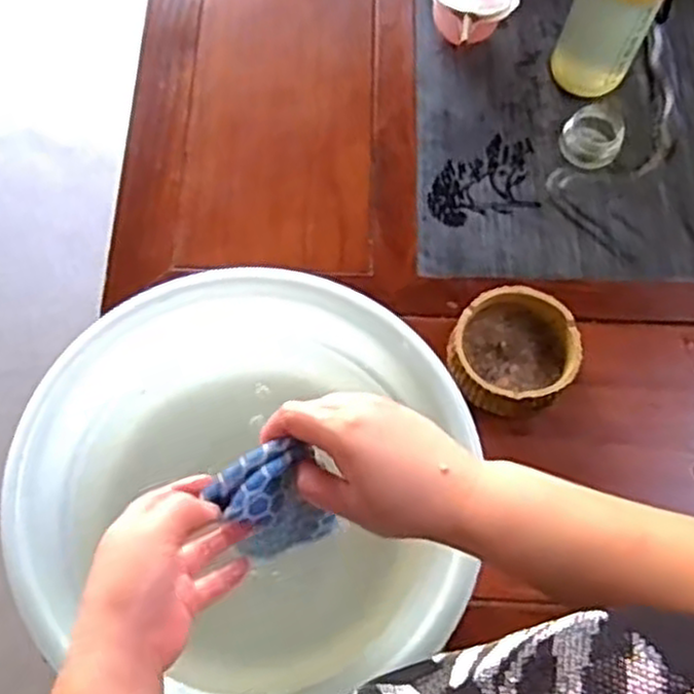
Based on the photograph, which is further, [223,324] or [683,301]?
[683,301]

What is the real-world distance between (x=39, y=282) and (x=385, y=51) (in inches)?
38.25

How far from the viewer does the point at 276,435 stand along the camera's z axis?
48.7 cm

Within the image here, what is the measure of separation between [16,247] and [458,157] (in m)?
1.102

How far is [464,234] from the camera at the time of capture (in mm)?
858

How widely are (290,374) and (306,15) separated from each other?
1.667ft

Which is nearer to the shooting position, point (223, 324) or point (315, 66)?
point (223, 324)

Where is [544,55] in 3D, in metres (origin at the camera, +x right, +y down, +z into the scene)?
(0.231, -0.346, 0.950)

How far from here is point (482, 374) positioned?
782 millimetres

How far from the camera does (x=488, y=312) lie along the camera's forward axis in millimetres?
812

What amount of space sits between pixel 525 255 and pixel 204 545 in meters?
0.508

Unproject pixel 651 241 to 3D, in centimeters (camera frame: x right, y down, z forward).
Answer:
(32.1, -11.2, 85.7)

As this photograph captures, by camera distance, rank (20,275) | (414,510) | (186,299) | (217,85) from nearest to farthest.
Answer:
(414,510), (186,299), (217,85), (20,275)

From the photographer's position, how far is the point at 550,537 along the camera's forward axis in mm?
427

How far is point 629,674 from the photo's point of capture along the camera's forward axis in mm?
275

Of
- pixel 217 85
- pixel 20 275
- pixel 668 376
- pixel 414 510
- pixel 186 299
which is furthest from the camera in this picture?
pixel 20 275

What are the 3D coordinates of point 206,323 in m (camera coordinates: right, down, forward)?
(-0.126, -0.021, 0.678)

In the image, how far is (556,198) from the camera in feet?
2.886

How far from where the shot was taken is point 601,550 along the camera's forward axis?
1.367ft

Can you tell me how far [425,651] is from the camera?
537 mm

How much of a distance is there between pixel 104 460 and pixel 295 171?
39.9 centimetres

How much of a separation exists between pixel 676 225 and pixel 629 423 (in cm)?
24.1
